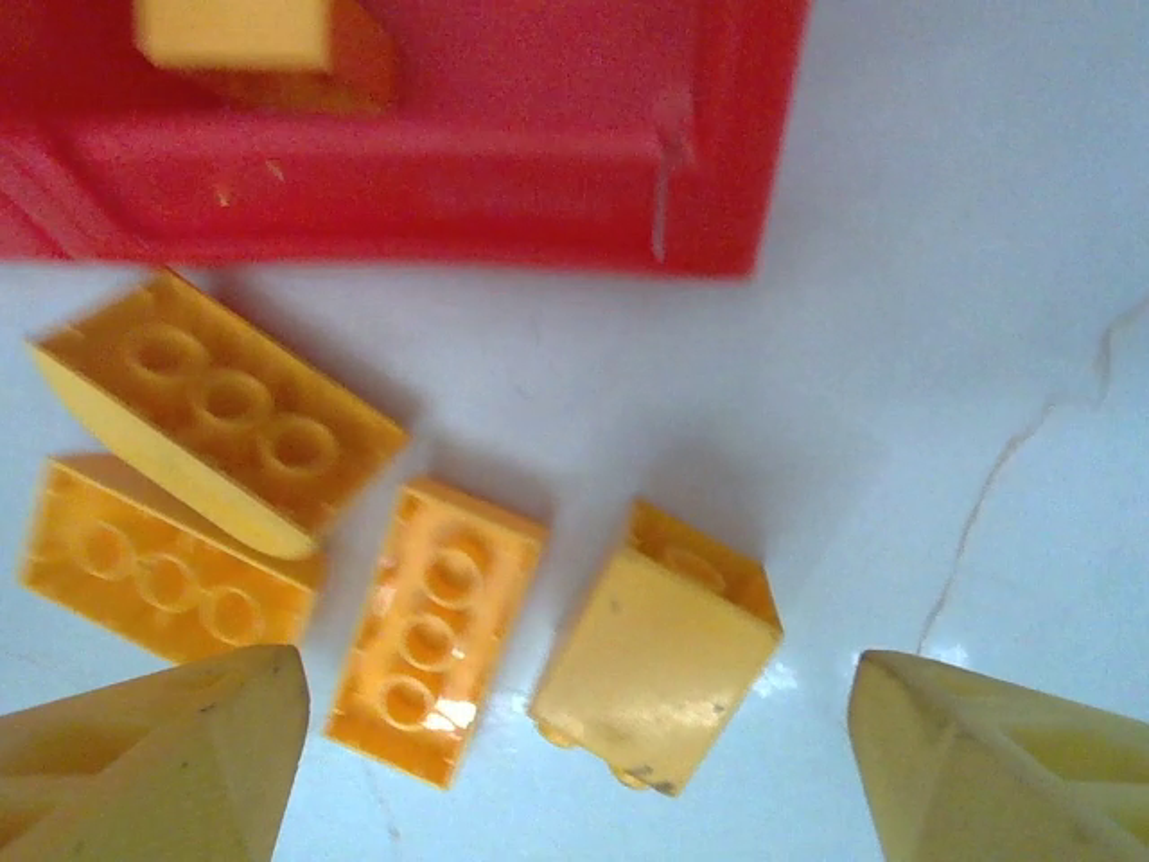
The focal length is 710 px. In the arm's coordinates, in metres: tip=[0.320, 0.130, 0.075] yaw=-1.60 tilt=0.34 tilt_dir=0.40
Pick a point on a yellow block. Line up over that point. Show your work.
Yellow block: at (456, 564)
Going straight down, the gripper lands at: (605, 599)
Error right in the image: about -0.035 m
Error up in the image: about -0.003 m
Image right, in the arm's axes = (cos(yaw), sin(yaw)) = (cos(-1.60), sin(-1.60)) = (-0.029, -1.000)
Image up, in the arm's axes = (-sin(yaw), cos(yaw)) = (1.000, -0.029)
Move = error right * image right + error up * image up = -0.035 * (-0.029, -1.000) + (-0.003) * (1.000, -0.029) = (-0.002, 0.035) m
Target = tip + move = (0.320, 0.130) + (-0.002, 0.035) = (0.318, 0.165) m
Length of the move = sqrt((-0.002)^2 + 0.035^2) = 0.035 m
Lined up already (within 0.02 m)? 0.035 >= 0.02, so no
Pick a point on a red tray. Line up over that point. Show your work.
Red tray: at (568, 133)
Going straight down, the gripper lands at: (605, 599)
Error right in the image: about -0.004 m
Error up in the image: about 0.074 m
Image right, in the arm's axes = (cos(yaw), sin(yaw)) = (cos(-1.60), sin(-1.60)) = (-0.029, -1.000)
Image up, in the arm's axes = (-sin(yaw), cos(yaw)) = (1.000, -0.029)
Move = error right * image right + error up * image up = -0.004 * (-0.029, -1.000) + 0.074 * (1.000, -0.029) = (0.074, 0.002) m
Target = tip + move = (0.320, 0.130) + (0.074, 0.002) = (0.394, 0.132) m
Length of the move = sqrt(0.074^2 + 0.002^2) = 0.074 m
Lined up already (within 0.02 m)? 0.074 >= 0.02, so no
